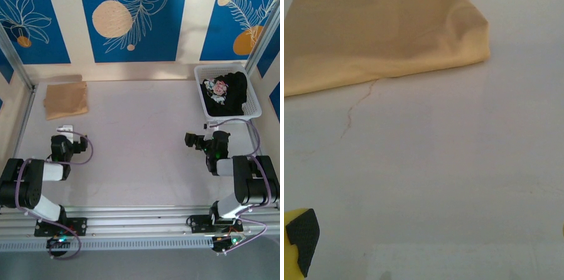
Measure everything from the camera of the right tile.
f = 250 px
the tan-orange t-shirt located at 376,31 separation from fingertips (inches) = 8.1
